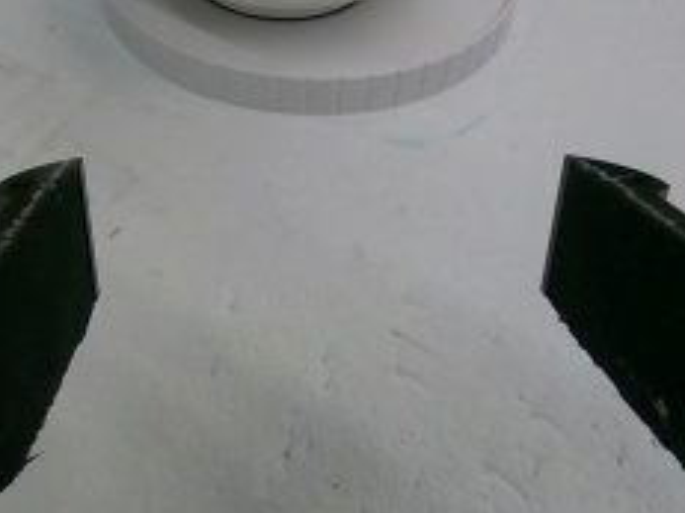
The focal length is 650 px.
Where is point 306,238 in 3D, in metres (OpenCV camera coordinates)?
(-0.011, -0.005, 0.187)

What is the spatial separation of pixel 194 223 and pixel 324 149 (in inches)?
2.00

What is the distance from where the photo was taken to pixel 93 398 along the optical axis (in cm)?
15.0

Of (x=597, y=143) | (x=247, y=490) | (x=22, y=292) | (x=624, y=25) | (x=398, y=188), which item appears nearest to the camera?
(x=22, y=292)

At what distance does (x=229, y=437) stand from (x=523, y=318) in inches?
3.33

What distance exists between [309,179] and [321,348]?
0.190ft

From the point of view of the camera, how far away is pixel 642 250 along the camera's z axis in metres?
0.093

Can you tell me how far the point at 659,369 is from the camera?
9.0 centimetres

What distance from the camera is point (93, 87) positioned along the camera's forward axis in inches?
8.33

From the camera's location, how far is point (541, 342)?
6.96 inches

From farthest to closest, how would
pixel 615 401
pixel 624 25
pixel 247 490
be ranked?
pixel 624 25, pixel 615 401, pixel 247 490

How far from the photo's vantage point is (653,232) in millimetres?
91

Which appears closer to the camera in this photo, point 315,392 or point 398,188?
point 315,392

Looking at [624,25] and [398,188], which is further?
[624,25]

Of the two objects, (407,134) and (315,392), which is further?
(407,134)

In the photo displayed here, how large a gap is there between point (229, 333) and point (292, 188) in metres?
0.053

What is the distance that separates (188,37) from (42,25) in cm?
6.3

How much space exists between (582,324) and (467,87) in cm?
14.7

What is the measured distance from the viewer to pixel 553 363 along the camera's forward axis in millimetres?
174

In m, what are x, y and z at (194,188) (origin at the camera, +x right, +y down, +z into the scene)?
(-0.045, -0.021, 0.192)

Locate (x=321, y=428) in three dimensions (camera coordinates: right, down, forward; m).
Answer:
(-0.005, 0.041, 0.154)

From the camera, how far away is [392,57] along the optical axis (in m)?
0.219

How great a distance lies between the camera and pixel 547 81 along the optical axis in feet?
0.793
